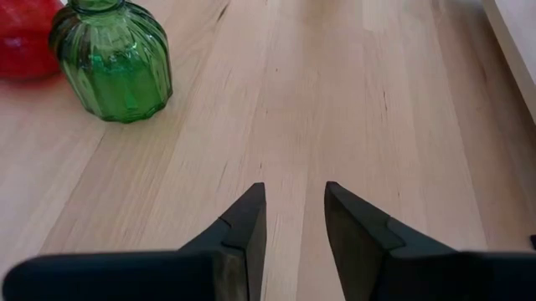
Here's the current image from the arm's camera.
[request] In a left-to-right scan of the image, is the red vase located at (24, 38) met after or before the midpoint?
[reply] before
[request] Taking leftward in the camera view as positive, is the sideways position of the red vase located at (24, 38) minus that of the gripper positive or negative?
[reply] positive
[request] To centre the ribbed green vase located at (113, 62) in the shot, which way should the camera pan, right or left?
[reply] left
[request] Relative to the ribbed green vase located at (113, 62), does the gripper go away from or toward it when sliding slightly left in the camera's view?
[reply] toward
